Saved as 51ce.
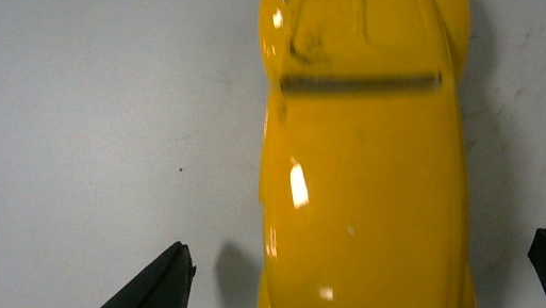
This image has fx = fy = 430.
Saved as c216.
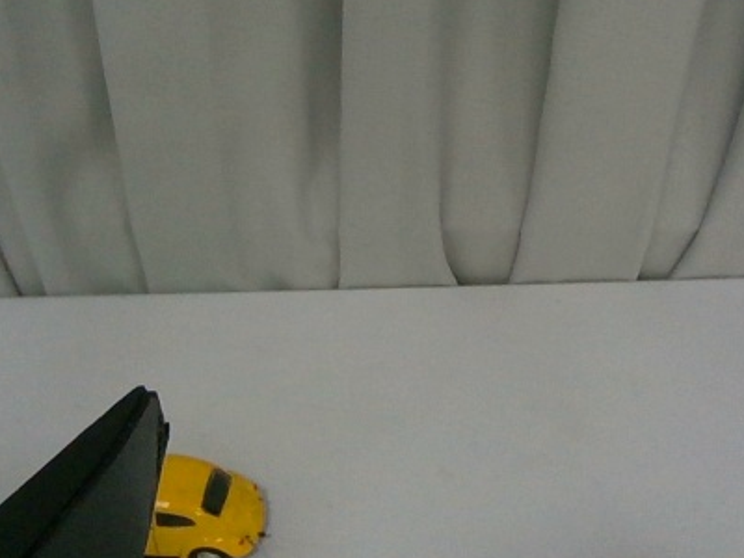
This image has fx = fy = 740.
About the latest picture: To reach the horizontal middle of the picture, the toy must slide right.
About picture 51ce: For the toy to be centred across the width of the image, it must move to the left.
